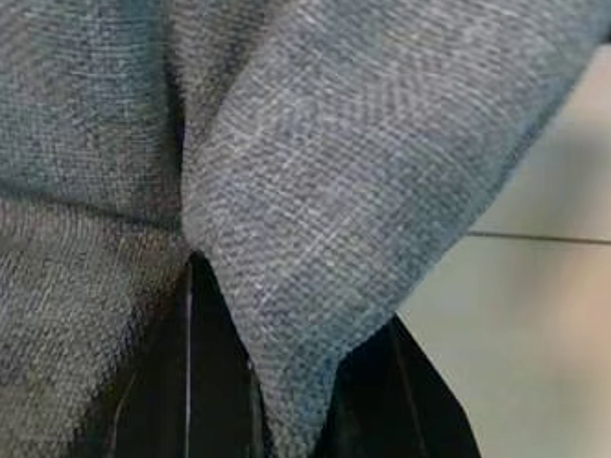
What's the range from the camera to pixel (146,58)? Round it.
3 inches

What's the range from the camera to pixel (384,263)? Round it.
3 inches

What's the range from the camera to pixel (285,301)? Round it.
3 inches

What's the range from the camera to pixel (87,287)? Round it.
3 inches

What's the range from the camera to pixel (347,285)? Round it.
3 inches

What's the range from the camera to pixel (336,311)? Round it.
3 inches

